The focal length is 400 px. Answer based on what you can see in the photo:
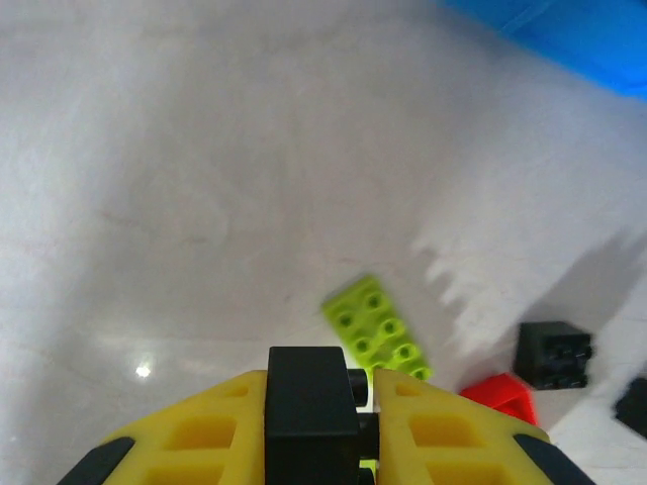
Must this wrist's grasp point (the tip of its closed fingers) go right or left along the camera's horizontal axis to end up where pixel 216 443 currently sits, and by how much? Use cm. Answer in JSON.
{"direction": "left", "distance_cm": 1.9}

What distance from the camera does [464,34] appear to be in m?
0.189

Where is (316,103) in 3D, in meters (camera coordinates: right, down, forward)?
(0.000, -0.065, 0.183)

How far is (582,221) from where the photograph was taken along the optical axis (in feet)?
0.716

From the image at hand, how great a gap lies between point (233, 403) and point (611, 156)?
23.8 centimetres

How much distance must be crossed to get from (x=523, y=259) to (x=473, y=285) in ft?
0.104

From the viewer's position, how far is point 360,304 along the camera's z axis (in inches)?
7.59

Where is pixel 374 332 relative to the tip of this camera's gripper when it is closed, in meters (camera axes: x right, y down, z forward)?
(0.027, 0.009, 0.103)

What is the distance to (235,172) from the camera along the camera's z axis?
18.2 cm

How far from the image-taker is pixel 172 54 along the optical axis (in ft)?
0.553

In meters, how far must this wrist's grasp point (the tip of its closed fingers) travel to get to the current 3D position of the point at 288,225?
0.108

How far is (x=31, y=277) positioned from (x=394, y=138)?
178mm

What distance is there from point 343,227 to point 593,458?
0.225 m

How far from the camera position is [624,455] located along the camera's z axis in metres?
0.254

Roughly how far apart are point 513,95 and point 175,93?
6.41 inches

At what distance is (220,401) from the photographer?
0.244ft

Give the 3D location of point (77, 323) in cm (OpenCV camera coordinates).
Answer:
(-11.1, 3.7, 18.1)

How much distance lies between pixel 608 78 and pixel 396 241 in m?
0.118

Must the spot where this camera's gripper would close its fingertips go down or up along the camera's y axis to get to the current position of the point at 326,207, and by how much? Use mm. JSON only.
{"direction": "up", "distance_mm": 53}

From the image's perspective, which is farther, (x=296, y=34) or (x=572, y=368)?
(x=572, y=368)

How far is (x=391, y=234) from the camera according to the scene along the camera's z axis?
200 mm

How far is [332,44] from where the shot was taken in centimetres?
17.9

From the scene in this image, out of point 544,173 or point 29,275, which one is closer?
point 29,275

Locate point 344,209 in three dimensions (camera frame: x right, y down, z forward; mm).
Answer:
(13, -17, 194)

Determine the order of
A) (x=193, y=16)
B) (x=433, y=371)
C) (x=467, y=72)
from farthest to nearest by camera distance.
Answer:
(x=433, y=371) → (x=467, y=72) → (x=193, y=16)

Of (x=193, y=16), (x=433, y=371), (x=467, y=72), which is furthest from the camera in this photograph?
(x=433, y=371)

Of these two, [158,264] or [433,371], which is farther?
[433,371]
